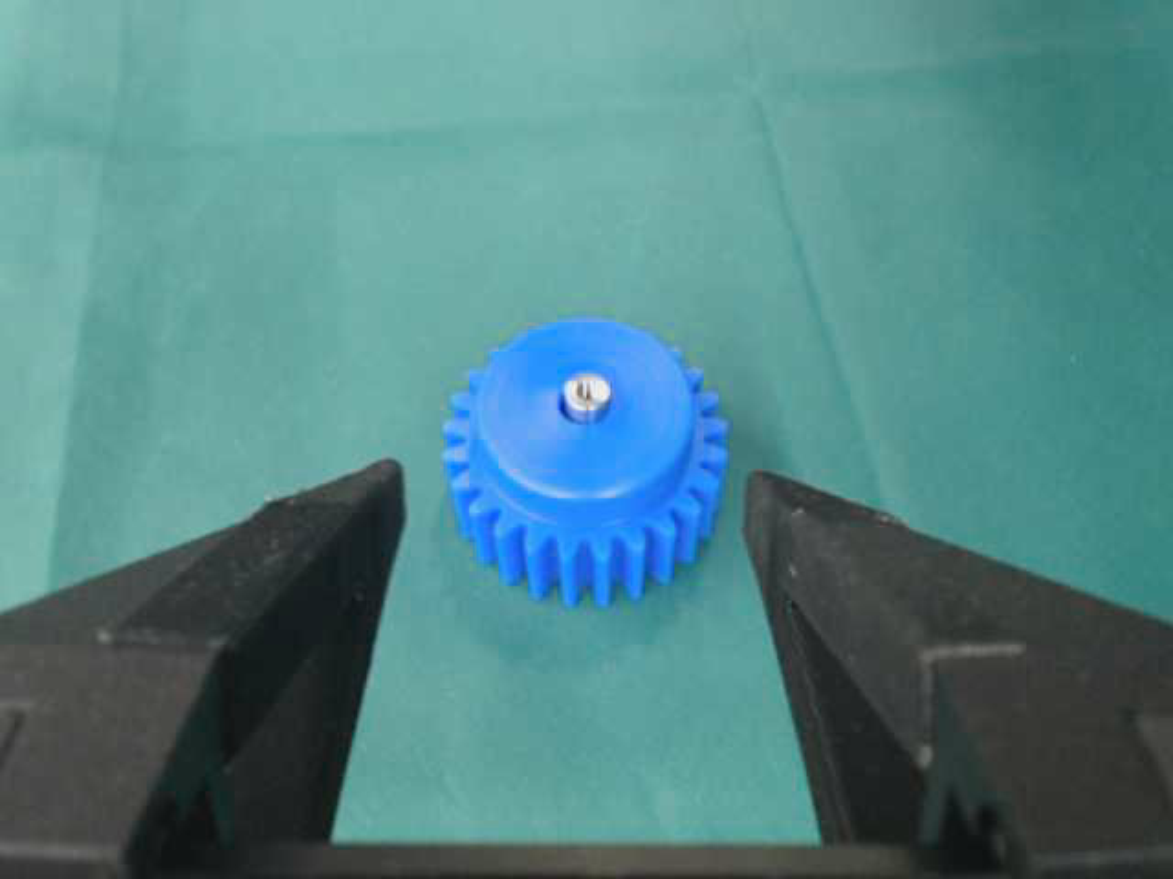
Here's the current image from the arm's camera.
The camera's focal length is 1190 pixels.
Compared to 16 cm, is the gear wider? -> nope
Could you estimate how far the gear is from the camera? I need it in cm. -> 30.9
